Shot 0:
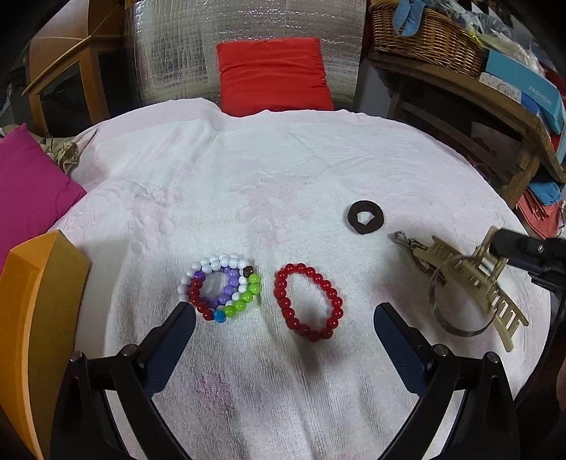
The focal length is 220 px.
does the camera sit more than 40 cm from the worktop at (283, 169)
no
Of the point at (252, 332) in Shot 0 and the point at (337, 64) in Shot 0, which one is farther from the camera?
point at (337, 64) in Shot 0
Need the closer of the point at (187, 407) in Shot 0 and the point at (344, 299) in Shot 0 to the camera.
point at (187, 407) in Shot 0
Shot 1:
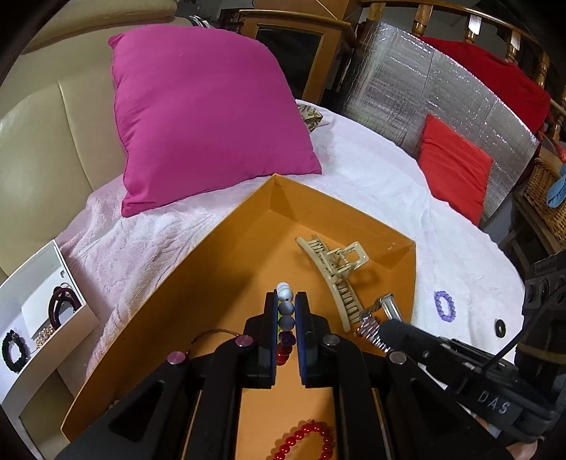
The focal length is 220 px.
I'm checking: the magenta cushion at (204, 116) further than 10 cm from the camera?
yes
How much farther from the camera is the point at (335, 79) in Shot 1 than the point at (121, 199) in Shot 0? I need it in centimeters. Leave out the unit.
50.6
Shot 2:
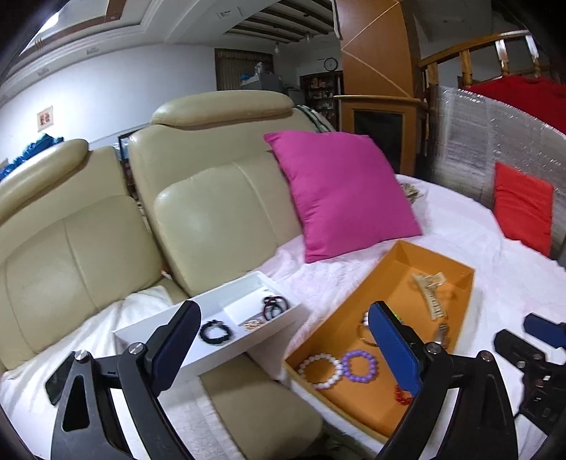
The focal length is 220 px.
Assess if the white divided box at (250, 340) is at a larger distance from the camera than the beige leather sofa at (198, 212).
no
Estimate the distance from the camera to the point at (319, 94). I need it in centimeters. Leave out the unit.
417.7
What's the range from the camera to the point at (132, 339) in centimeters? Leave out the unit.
30.8
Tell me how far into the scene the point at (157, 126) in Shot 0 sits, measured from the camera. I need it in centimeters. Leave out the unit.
39.4
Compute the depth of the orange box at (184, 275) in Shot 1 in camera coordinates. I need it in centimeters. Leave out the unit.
17.3
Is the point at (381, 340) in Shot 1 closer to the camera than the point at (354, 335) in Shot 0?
yes
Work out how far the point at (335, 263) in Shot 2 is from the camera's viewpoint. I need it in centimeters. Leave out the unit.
49.5
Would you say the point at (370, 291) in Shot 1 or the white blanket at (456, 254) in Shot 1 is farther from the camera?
white blanket at (456, 254) in Shot 1
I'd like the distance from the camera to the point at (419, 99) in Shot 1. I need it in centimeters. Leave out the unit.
66.8
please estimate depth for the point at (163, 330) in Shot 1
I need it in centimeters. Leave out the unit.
16.8
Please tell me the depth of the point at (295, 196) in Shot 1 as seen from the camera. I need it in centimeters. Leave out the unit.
27.5
